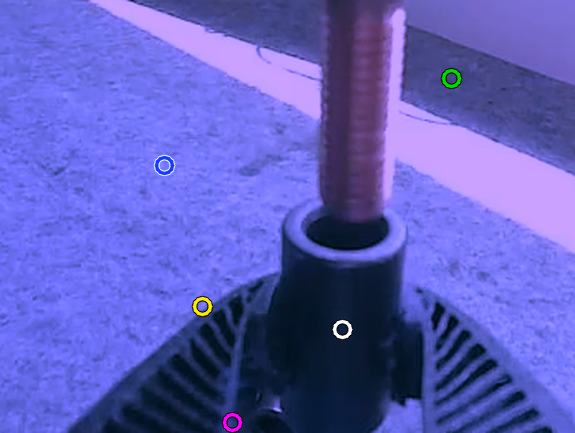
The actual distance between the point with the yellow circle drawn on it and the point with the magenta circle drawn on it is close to 217 millimeters.
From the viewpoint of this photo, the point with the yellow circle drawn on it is 311 millimeters away.
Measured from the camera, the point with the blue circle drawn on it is 394 millimeters away.
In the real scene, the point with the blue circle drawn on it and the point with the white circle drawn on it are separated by 293 millimeters, point to point.
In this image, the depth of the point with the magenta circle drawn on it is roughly 96 millimeters.
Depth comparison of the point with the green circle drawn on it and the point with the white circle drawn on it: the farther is the point with the green circle drawn on it.
